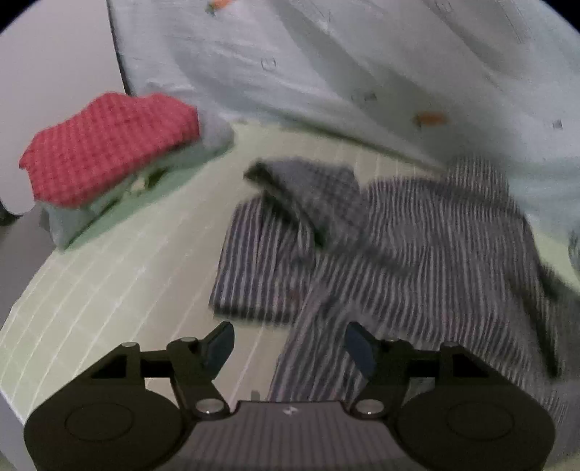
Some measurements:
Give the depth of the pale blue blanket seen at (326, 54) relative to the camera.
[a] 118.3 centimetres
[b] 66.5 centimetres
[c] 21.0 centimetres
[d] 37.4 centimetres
[d]
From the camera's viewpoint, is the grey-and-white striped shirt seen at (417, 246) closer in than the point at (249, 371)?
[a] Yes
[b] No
[b]
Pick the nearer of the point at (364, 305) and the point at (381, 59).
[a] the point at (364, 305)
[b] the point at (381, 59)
[a]
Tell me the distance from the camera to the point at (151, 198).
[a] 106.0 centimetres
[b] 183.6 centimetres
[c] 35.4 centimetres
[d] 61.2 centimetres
[c]
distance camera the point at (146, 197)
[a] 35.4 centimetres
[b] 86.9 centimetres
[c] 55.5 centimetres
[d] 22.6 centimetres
[a]
